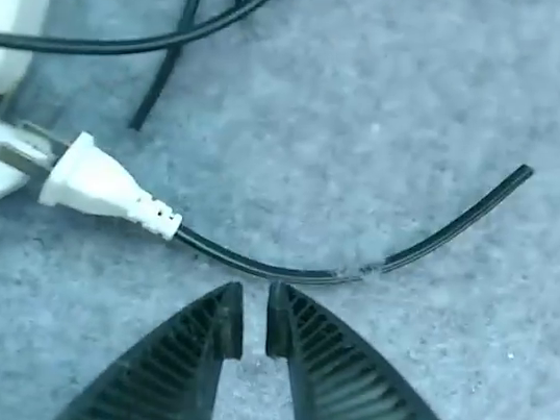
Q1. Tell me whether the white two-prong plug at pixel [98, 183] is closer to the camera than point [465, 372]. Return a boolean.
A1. true

